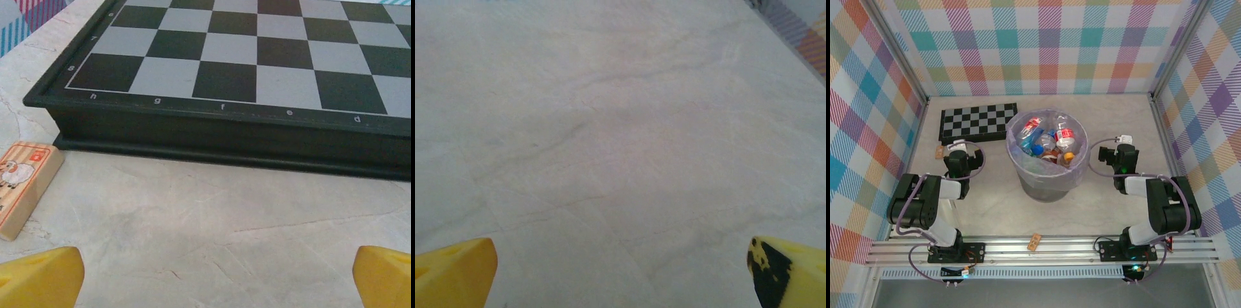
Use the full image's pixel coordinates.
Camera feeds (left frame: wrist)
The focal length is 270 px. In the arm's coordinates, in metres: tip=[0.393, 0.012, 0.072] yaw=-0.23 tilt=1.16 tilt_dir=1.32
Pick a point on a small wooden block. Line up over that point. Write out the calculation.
Small wooden block: at (24, 187)
Where the gripper would land: (212, 300)
Offset right in the picture ≈ -0.111 m
Offset up in the picture ≈ 0.055 m
Picture right, in the arm's axes = (cos(yaw), sin(yaw)) = (cos(-0.23), sin(-0.23)) = (0.974, -0.228)
Picture up, in the arm's axes = (-sin(yaw), cos(yaw)) = (0.228, 0.974)
Move = offset right * picture right + offset up * picture up = -0.111 * (0.974, -0.228) + 0.055 * (0.228, 0.974) = (-0.096, 0.079) m
Goal = tip + move = (0.393, 0.012) + (-0.096, 0.079) = (0.297, 0.091) m
Length of the move = sqrt((-0.096)^2 + 0.079^2) = 0.124 m
Lined up before moving (within 0.02 m)? 0.124 >= 0.02, so no
